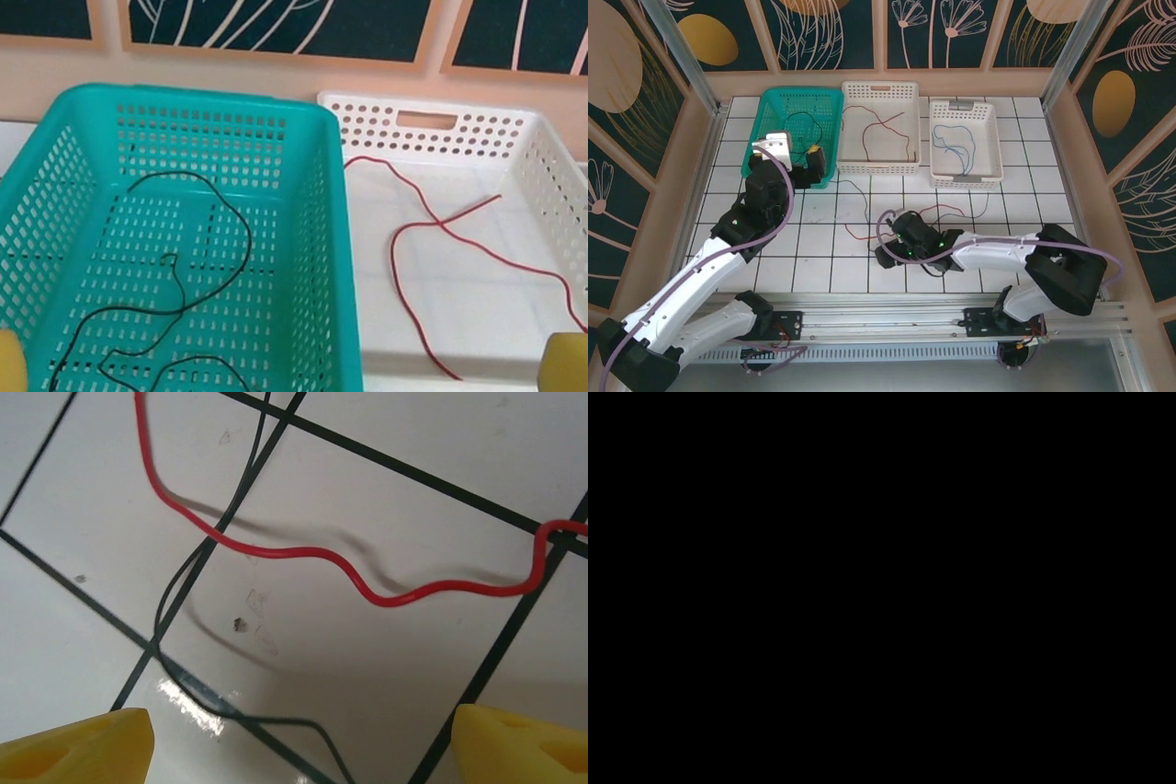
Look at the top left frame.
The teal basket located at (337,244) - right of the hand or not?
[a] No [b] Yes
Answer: b
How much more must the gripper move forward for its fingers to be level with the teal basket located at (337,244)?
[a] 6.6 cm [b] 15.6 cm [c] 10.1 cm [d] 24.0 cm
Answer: d
